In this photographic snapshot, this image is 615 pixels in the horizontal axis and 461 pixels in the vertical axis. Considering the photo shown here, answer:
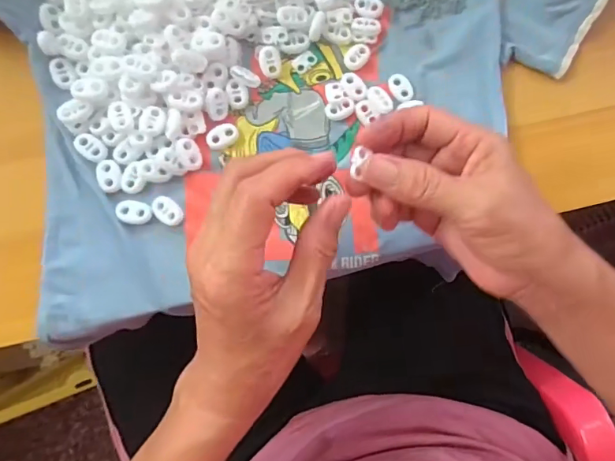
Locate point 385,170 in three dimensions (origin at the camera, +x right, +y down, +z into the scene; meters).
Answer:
(0.042, -0.032, 0.233)

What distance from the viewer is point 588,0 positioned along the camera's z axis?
0.317 meters

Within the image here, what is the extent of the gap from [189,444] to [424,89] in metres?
0.273

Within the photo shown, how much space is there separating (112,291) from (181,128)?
0.119m

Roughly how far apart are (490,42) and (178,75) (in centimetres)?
23.1

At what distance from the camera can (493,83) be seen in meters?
0.321

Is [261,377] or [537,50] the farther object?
[537,50]

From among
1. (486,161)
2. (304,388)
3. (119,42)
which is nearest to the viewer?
(486,161)

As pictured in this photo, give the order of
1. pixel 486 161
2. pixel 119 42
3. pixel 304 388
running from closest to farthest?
pixel 486 161
pixel 119 42
pixel 304 388

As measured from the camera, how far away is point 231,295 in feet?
0.715

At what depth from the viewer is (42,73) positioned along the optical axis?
1.081ft

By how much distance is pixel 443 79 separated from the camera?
0.327m

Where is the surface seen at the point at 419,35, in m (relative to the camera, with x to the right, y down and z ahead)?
(0.087, -0.151, 0.331)

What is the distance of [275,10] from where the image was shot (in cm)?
32.4

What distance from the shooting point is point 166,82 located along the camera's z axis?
313 millimetres

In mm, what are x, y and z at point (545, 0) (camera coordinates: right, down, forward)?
(187, -182, 323)

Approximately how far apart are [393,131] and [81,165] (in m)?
0.218

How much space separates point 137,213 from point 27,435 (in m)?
0.725

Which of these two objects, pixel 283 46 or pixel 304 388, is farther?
pixel 304 388

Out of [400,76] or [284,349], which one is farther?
[400,76]

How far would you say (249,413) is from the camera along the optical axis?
24.9cm

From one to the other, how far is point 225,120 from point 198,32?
0.202ft

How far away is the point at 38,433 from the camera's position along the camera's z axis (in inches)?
33.99
